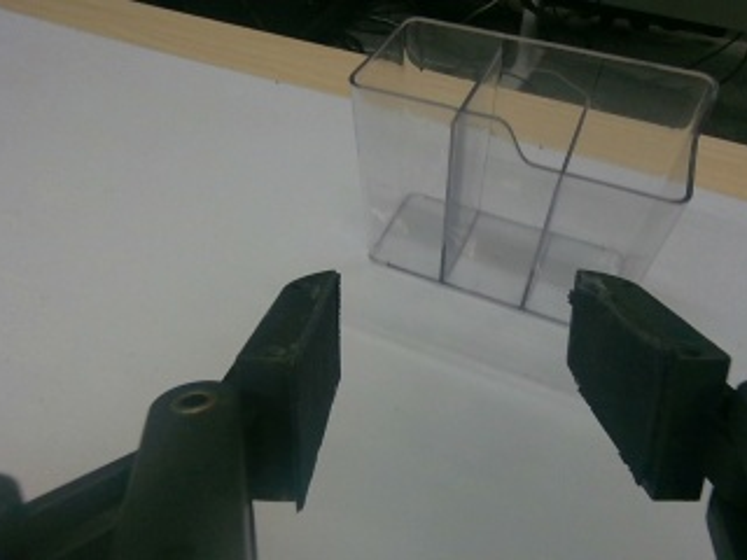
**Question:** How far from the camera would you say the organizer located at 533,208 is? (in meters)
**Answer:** It's about 0.197 m away.

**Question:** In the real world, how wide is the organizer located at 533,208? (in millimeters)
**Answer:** roughly 124 mm

